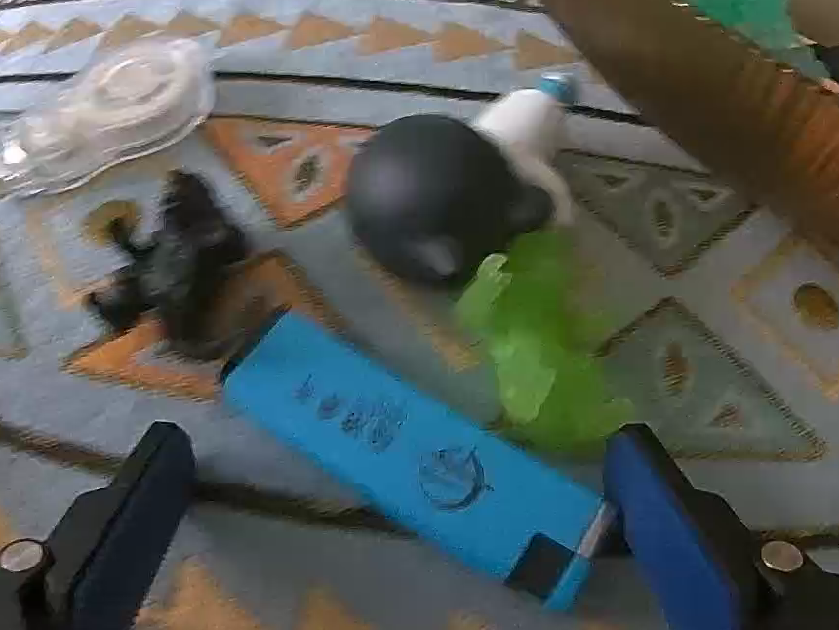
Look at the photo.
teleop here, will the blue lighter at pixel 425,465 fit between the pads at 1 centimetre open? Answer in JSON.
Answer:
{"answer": false}
